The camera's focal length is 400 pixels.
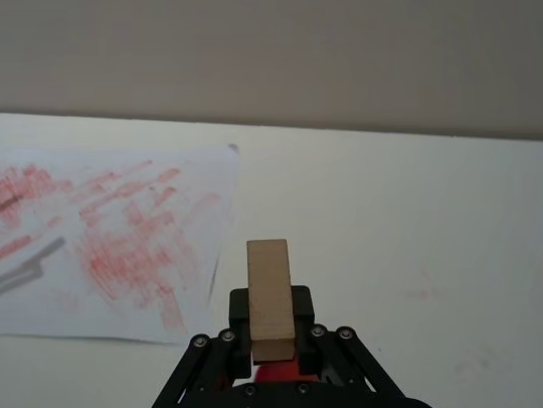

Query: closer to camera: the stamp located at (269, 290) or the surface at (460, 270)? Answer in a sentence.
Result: Between the stamp located at (269, 290) and the surface at (460, 270), the one closer to the camera is the stamp located at (269, 290).
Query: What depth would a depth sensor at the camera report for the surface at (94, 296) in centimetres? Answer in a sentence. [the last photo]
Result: The estimated depth of the surface at (94, 296) from the camera is 28.7 cm.
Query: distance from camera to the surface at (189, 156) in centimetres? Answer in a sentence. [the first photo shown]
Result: From where the picture was taken, the surface at (189, 156) is about 38.1 cm away.
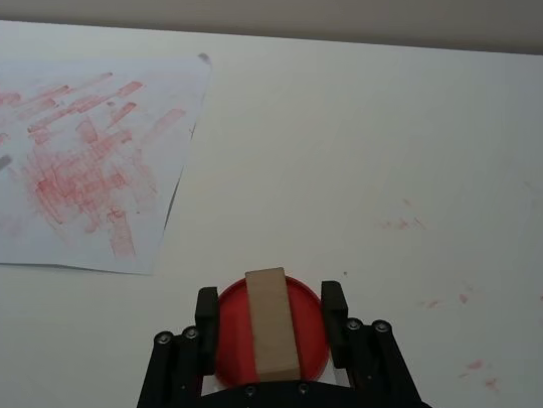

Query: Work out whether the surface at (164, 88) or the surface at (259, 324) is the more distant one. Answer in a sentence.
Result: From the camera's viewpoint, the farther of the surface at (164, 88) and the surface at (259, 324) is the surface at (164, 88).
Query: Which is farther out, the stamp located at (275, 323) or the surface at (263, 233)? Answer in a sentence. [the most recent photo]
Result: Looking at the stamp located at (275, 323) and the surface at (263, 233), the one further back is the surface at (263, 233).
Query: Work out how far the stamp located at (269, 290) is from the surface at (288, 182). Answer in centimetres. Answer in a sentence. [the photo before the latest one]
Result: A string stretched from the stamp located at (269, 290) to the surface at (288, 182) would measure 19.1 cm.
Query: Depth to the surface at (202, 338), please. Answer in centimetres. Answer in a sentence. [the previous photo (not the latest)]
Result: The surface at (202, 338) appears at a camera distance of 14.6 cm.
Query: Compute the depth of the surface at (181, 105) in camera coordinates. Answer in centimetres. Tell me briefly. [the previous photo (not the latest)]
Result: The surface at (181, 105) is at a depth of 41.5 cm.
